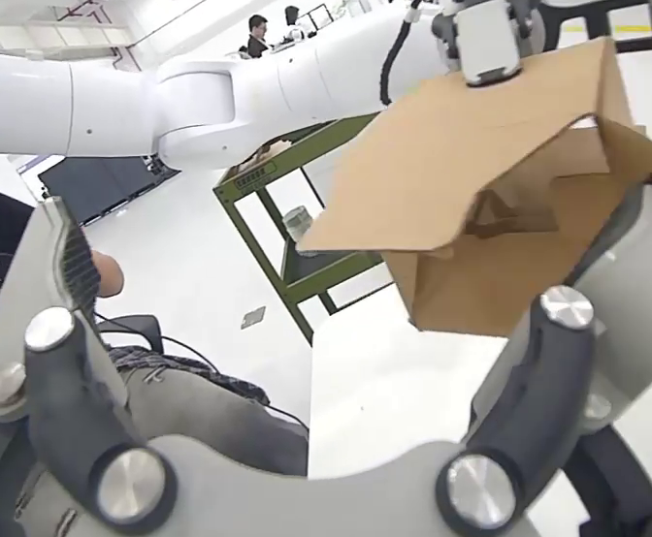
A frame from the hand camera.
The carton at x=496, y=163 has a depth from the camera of 0.12 m.
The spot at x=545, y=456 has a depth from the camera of 0.07 m.
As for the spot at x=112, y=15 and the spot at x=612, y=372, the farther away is the spot at x=112, y=15.
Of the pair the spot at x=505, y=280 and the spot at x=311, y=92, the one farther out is the spot at x=311, y=92.
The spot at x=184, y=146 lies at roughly 0.43 m from the camera.
